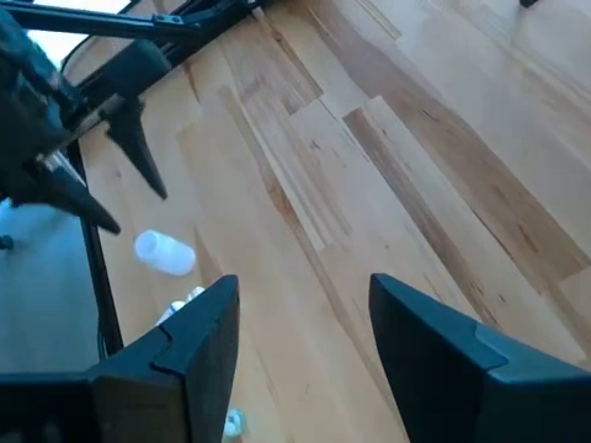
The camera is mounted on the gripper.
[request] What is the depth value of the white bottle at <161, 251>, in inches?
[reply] 14.5
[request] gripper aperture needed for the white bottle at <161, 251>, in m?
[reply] 0.032
